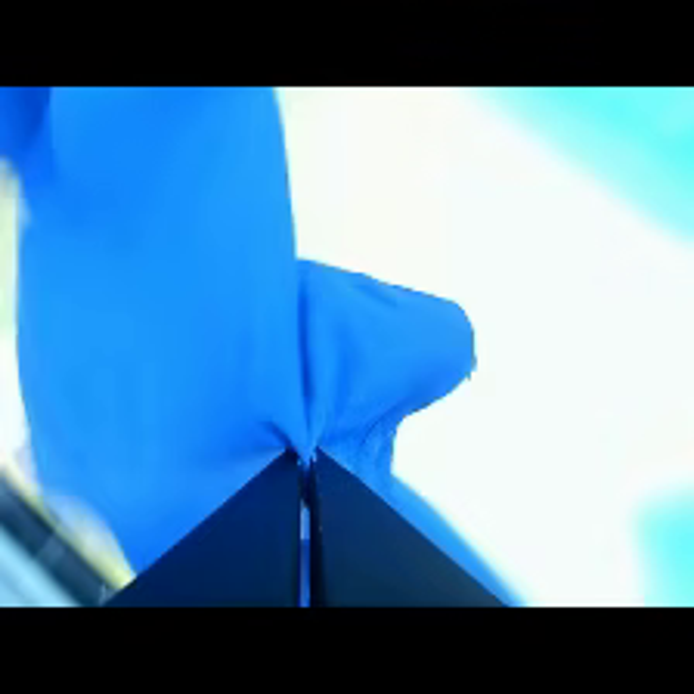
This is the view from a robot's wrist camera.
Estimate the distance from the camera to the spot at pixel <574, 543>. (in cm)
41.1 cm
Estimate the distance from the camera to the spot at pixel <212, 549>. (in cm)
11.8 cm
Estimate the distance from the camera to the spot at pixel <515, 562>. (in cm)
41.9 cm
